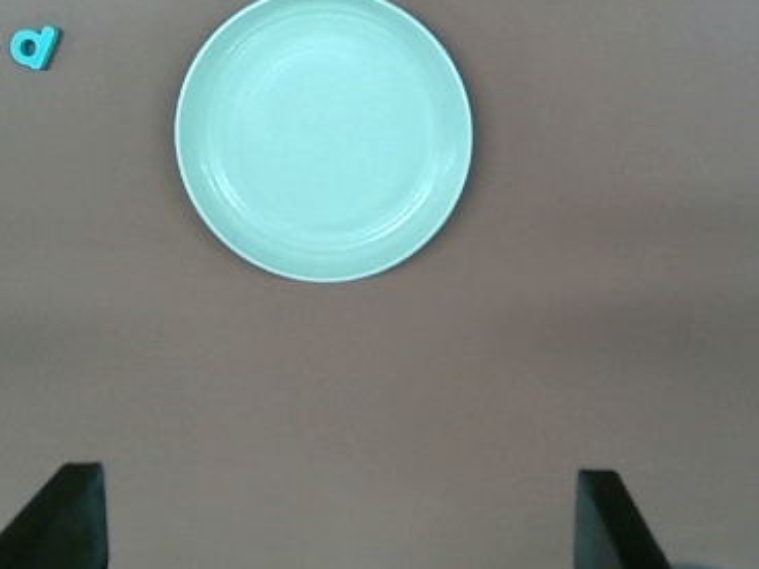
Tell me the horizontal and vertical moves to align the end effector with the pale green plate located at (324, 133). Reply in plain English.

In its own frame, the gripper should go toward the pale green plate by 0.039m to the left and 0.055m up.

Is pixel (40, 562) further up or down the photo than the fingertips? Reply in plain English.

In the photo, pixel (40, 562) appears further down.

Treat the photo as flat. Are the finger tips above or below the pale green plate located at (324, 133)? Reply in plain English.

In the photo, the finger tips are below the pale green plate located at (324, 133).

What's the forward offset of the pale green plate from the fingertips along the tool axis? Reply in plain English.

Only counting the approach direction, the pale green plate is forward of the fingertip plane by 0.405m.

